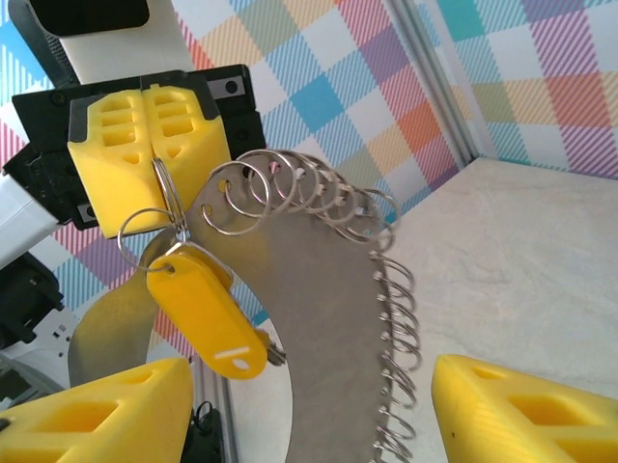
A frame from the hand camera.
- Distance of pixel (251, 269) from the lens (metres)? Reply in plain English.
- From the viewpoint of this photo, pixel (251, 269) is 0.121 m away.
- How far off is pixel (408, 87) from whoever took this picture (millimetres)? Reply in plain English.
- Seen from the camera, pixel (408, 87) lies at a depth of 820 mm.
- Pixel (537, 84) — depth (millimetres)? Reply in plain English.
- Pixel (537, 84) sits 614 mm from the camera.
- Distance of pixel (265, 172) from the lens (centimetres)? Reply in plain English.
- The range from the camera to pixel (265, 172) is 11.3 cm.
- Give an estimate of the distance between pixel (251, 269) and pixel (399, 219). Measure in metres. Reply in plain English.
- The distance separating pixel (251, 269) and pixel (399, 219) is roughly 0.737 m.
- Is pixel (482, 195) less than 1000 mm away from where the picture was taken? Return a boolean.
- true
